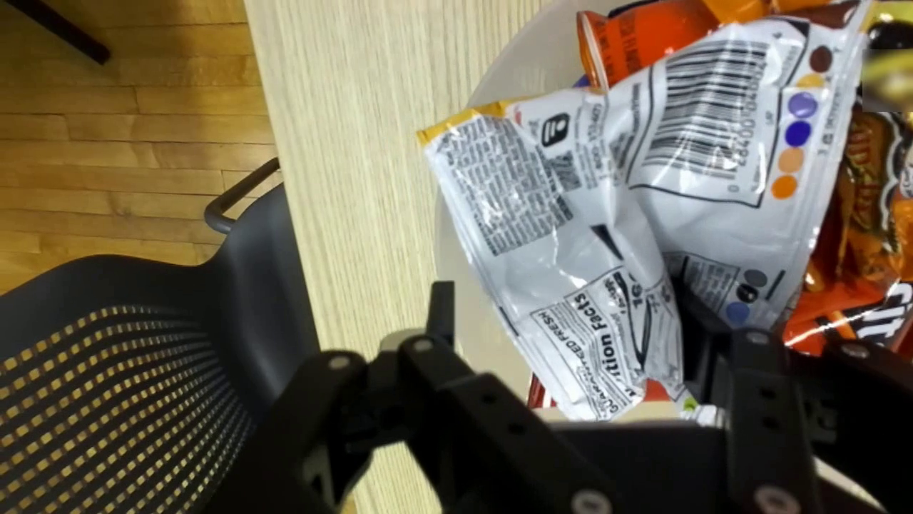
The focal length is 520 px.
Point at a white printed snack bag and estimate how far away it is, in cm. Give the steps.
Position in the image: (550, 222)
Opposite edges: (483, 286), (650, 230)
Apparent span = sqrt((650 - 483)^2 + (286 - 230)^2) = 176 px
Actual span ≈ 4.9 cm
Distance = focal length * actual span / apparent span = 520 * 4.9 / 176 = 14.5 cm
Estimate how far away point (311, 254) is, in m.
0.309
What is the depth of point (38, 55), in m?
1.149
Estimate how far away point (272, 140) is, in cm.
109.3
